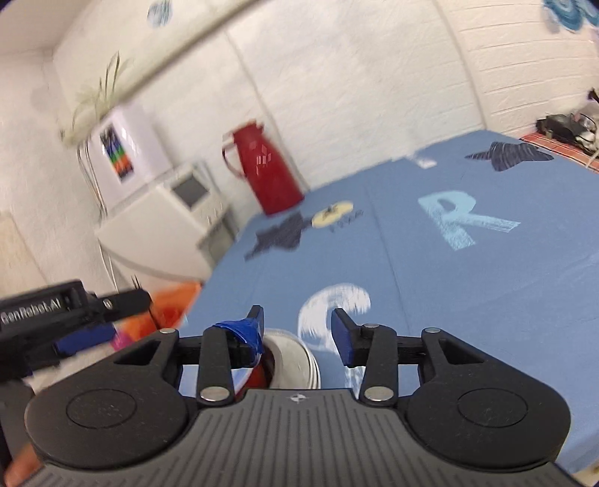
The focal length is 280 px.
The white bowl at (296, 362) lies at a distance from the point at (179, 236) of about 689 mm.
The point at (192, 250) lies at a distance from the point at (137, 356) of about 812 mm.
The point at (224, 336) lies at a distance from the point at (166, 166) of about 899 mm.
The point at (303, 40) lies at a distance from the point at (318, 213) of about 559 mm.
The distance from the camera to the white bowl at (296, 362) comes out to 246 mm.
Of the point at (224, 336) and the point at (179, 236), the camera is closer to the point at (224, 336).
